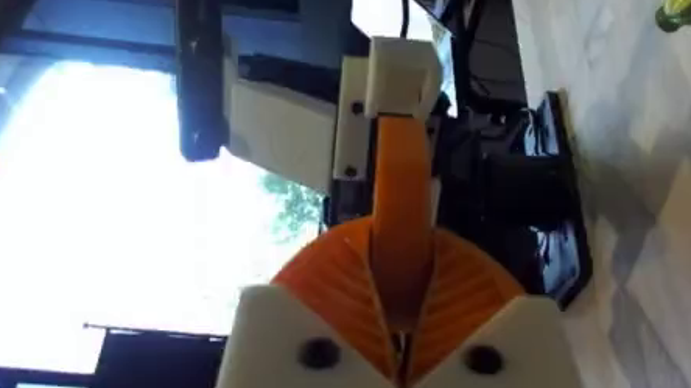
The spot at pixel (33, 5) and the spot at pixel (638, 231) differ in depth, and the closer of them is the spot at pixel (638, 231).
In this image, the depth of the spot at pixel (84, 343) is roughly 8 ft.
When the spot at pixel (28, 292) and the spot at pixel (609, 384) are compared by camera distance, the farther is the spot at pixel (28, 292).
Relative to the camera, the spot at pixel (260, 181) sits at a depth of 9 ft.
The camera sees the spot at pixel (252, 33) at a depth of 11 ft.
